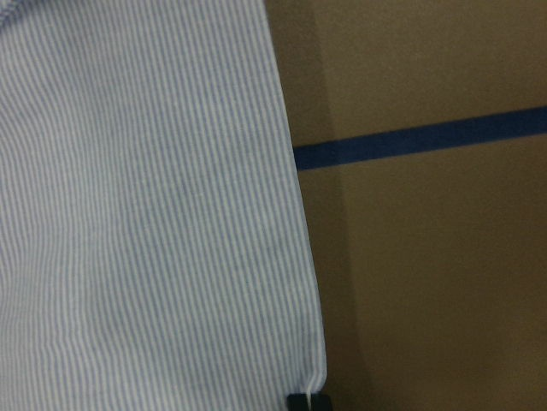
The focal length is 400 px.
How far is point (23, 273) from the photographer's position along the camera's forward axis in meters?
0.17

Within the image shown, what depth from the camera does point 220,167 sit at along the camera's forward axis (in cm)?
15.7

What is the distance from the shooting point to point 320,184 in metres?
0.16

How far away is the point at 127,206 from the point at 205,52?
0.07 m

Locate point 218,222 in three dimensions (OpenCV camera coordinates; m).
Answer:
(-0.023, 0.007, 0.158)

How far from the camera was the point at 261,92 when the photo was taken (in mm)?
156

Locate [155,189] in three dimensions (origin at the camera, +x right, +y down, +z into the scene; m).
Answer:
(-0.048, -0.006, 0.159)

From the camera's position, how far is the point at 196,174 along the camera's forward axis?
15.8cm

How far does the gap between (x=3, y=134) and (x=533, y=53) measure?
0.22 metres

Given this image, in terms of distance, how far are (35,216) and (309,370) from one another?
0.442ft

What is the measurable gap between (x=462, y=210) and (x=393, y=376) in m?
0.07

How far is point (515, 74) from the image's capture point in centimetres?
14.7

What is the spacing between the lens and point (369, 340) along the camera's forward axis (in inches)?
6.39

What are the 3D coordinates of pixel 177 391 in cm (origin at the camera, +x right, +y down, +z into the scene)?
(-3.9, 7.4, 15.7)

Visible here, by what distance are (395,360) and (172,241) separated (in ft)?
0.34

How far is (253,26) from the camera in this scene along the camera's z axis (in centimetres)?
15.3

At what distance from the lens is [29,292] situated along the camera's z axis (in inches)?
6.77

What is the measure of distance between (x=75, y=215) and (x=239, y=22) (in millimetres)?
106
